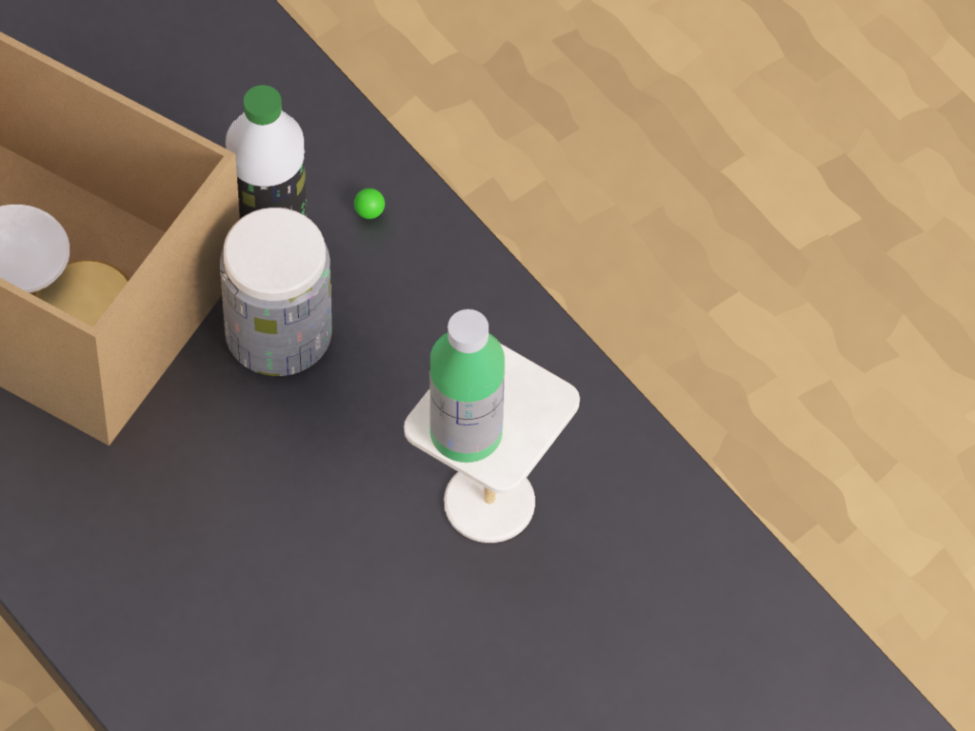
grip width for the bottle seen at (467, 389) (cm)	6
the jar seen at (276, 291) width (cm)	9
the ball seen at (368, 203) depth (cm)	362
